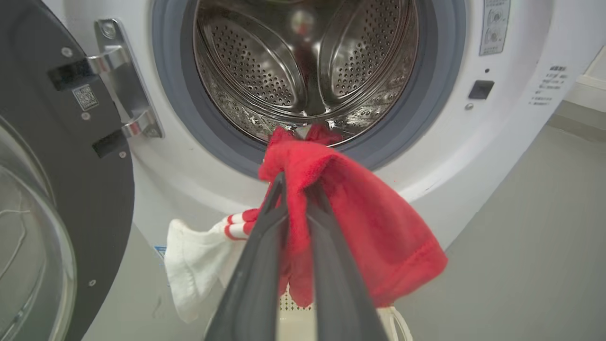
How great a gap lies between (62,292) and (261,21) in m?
0.614

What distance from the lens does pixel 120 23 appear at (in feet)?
0.743

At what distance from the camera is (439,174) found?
34.2cm

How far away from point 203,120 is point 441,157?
13.16 inches

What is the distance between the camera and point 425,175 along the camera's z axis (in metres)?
0.353

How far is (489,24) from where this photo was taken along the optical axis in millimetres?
225

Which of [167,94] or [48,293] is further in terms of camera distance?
[167,94]

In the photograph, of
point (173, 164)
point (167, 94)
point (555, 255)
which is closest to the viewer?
point (167, 94)

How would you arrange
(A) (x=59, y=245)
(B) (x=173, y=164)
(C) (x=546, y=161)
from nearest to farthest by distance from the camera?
(A) (x=59, y=245) → (B) (x=173, y=164) → (C) (x=546, y=161)

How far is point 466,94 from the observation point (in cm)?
27.3

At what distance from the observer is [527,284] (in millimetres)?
548

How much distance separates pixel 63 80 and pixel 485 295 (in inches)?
32.62

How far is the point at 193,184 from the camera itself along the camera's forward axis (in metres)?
0.369

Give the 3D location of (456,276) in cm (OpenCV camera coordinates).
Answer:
(38.7, 28.4, 57.2)

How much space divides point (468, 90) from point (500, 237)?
61.5 centimetres

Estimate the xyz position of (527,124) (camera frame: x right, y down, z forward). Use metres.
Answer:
(0.278, -0.048, 0.276)

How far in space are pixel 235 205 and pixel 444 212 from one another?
35.5 cm

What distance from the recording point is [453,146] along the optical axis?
1.051 ft

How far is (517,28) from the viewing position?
0.732 ft

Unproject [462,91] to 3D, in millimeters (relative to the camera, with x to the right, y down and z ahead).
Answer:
(190, -86, 271)

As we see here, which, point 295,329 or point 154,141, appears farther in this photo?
point 295,329

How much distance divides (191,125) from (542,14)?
39.7 centimetres

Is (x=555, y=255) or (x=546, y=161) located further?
(x=546, y=161)
